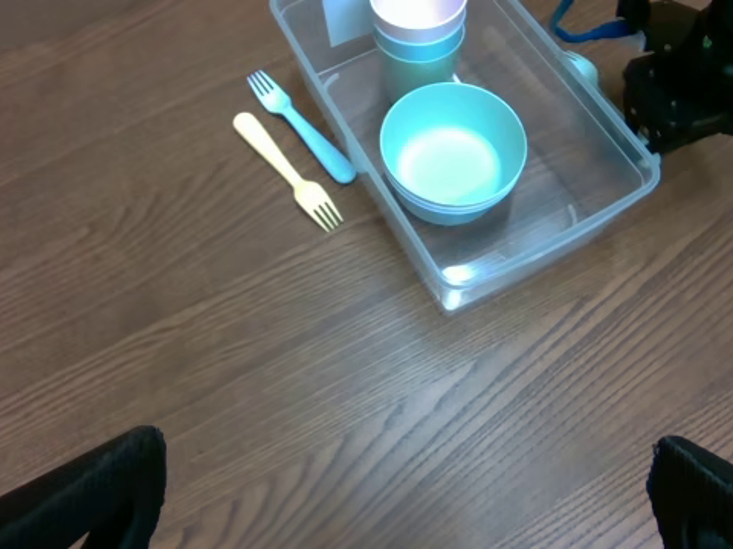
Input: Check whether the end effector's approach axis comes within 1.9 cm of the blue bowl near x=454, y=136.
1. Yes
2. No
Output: 2
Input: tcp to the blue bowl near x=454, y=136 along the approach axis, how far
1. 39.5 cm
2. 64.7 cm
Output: 1
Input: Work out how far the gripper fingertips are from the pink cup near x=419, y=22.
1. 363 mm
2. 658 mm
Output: 1
